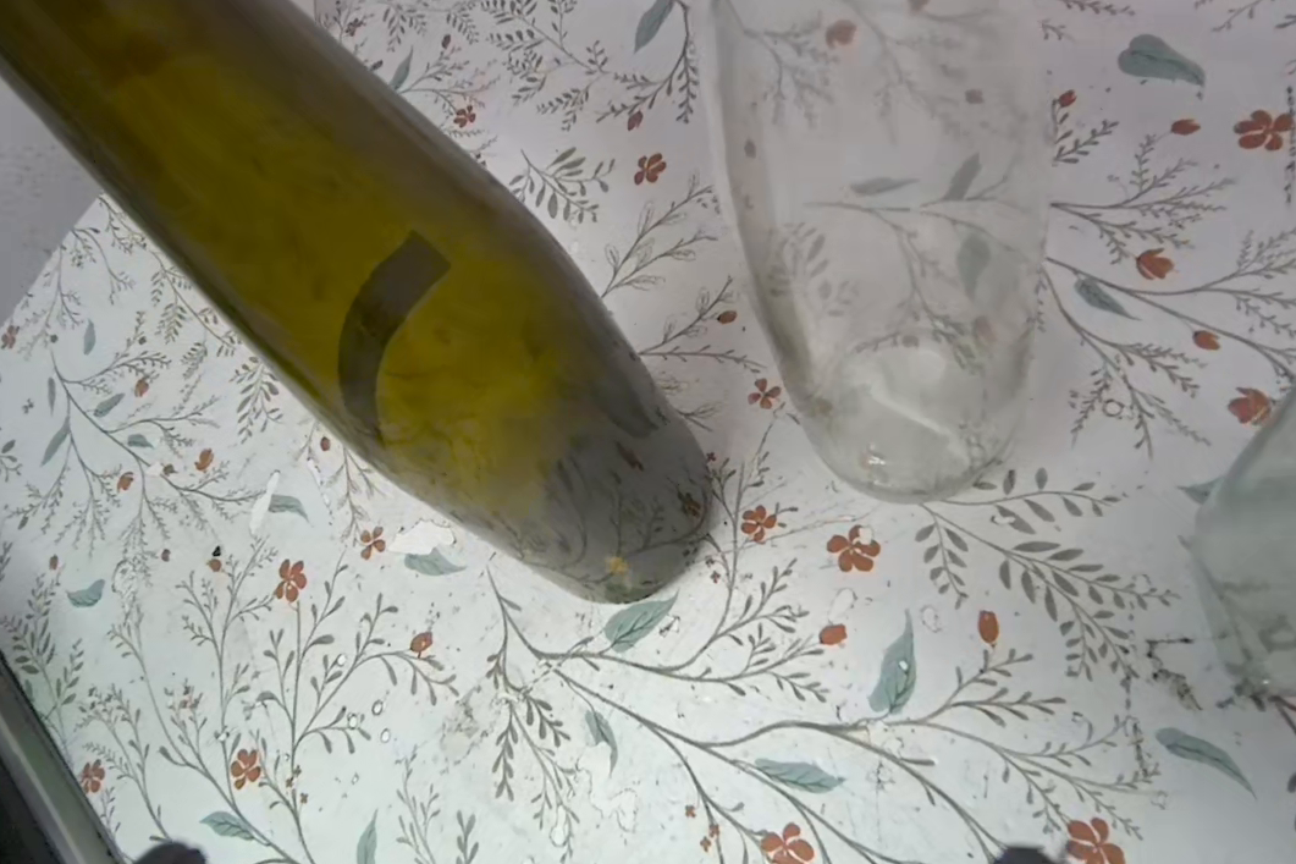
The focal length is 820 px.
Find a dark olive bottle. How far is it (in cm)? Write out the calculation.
Position in the image: (358, 246)
Edges: (107, 187), (289, 5)
Size in pixels = √((289 - 107)² + (187 - 5)²) = 257 px
Actual size ≈ 4.3 cm
Distance = focal length × actual size / size in pixels = 820 × 4.3 / 257 = 13.7 cm
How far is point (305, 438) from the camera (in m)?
0.421
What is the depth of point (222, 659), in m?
0.389
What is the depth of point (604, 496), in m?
0.229
